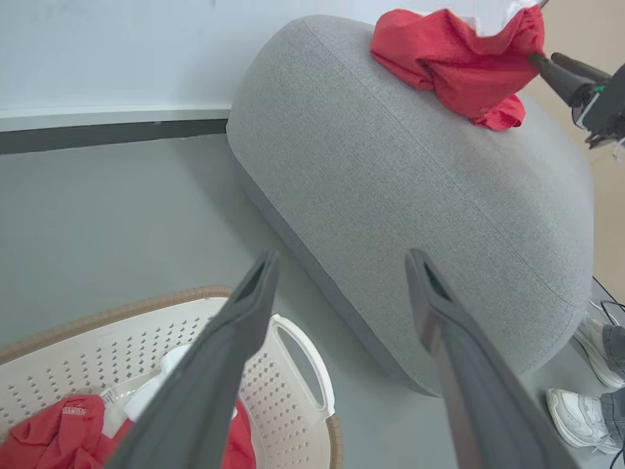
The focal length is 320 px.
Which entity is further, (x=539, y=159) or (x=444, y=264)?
(x=539, y=159)

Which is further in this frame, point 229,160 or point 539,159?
point 229,160

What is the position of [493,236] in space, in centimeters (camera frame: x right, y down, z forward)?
(19.5, 0.1, 32.1)

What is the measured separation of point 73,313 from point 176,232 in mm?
172

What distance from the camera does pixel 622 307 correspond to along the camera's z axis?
116.0 cm

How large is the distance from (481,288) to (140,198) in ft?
1.629

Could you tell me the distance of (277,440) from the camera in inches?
13.81

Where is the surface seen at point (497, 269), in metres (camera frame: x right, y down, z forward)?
(0.198, 0.037, 0.317)

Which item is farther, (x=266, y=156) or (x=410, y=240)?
(x=266, y=156)

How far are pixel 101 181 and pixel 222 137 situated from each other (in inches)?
9.76

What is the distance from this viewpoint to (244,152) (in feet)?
1.578

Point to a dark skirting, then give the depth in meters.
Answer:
(55,133), 0.465 meters

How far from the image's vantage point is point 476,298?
1.069 ft

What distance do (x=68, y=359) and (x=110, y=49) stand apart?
388 millimetres

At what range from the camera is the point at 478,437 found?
0.189 feet

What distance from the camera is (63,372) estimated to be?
27.0 centimetres

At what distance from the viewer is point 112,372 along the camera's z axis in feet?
1.039

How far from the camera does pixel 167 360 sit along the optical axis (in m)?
0.348
